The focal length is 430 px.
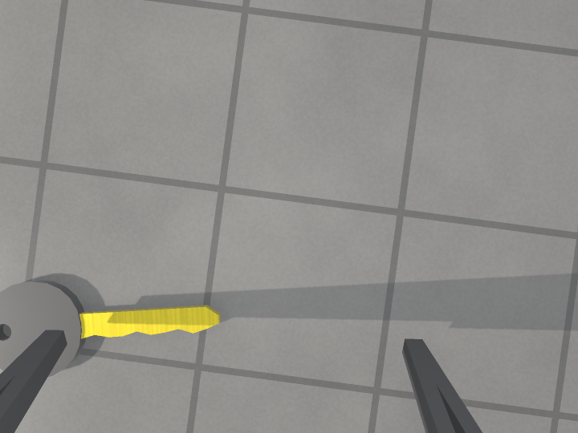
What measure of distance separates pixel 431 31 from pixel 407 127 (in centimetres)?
2.4

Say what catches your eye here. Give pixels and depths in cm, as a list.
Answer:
- key (69, 315): 10.3 cm

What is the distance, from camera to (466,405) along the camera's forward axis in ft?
0.35

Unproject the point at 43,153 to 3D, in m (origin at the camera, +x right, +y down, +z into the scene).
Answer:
(-0.060, -0.015, 0.106)

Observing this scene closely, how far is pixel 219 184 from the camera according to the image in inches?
4.16

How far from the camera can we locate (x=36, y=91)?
0.347 ft

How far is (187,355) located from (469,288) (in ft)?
0.23

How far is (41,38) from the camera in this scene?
106 mm

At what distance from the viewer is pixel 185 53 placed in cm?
10.6

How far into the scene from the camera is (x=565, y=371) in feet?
0.35

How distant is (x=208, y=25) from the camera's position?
0.11m

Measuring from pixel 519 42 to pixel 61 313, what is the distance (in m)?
0.13

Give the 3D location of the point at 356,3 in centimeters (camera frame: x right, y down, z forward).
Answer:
(1.7, -5.2, 10.5)

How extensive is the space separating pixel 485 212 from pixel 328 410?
62mm

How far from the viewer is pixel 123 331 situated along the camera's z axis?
104 mm
